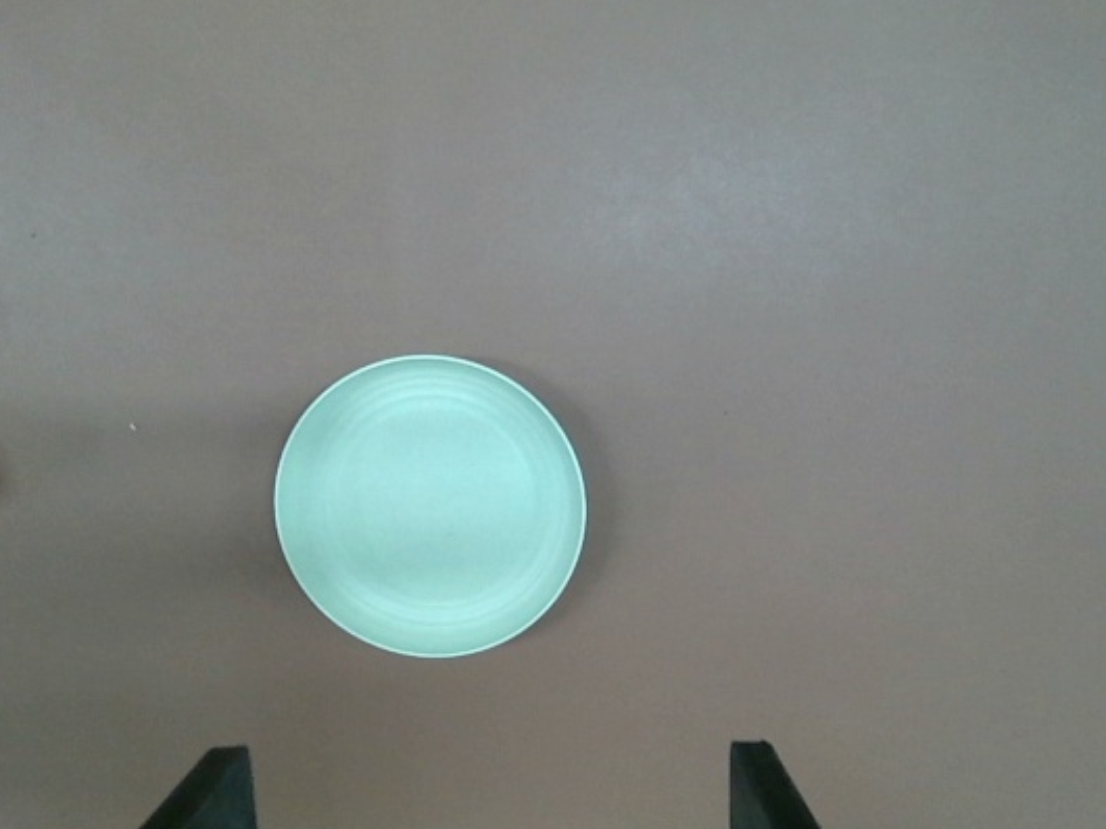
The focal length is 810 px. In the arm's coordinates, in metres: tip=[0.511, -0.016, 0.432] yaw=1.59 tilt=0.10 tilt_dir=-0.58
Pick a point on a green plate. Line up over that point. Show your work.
Green plate: pixel (430, 506)
Spot straight below the gripper: (556, 432)
Offset right in the picture ~ -0.094 m
Offset up in the picture ~ -0.057 m
Picture right, in the arm's axes = (cos(yaw), sin(yaw)) = (cos(1.59), sin(1.59)) = (-0.019, 1.000)
Picture up, in the arm's axes = (-sin(yaw), cos(yaw)) = (-1.000, -0.019)
Move = offset right * picture right + offset up * picture up = -0.094 * (-0.019, 1.000) + (-0.057) * (-1.000, -0.019) = (0.059, -0.093) m
Target = tip + move = (0.511, -0.016) + (0.059, -0.093) = (0.570, -0.109) m
Length of the move = sqrt(0.059**2 + (-0.093)**2) = 0.110 m
Lined up to begin with (within 0.02 m)? 0.110 >= 0.02, so no
